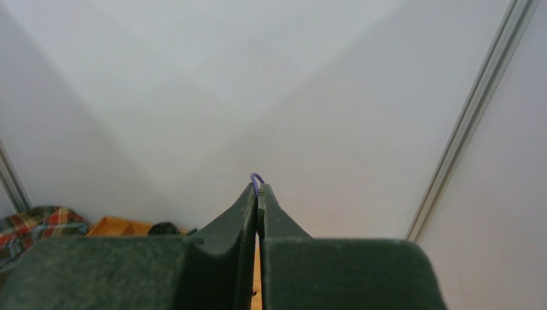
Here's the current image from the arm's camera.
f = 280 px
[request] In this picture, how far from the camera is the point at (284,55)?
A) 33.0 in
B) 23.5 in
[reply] B) 23.5 in
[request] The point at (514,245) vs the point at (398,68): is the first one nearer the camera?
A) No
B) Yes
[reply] B) Yes
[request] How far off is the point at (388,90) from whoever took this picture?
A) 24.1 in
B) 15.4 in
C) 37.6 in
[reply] A) 24.1 in
